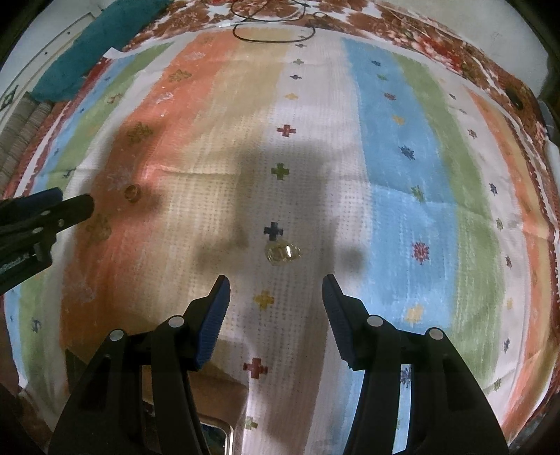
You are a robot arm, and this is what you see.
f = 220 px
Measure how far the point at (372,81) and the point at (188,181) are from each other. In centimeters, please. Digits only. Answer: 29.9
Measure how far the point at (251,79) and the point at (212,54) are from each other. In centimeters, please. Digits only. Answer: 12.9
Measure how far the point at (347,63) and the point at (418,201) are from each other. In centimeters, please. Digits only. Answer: 26.4
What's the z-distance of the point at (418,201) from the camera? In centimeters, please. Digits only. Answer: 18.3
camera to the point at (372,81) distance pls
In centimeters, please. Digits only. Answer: 25.2
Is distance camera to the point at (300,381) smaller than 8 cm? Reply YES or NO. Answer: NO.
